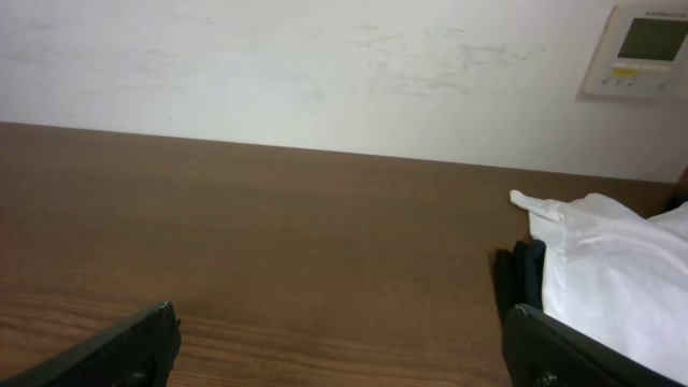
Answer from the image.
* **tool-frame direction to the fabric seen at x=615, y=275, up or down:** down
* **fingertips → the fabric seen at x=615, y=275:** 360 mm
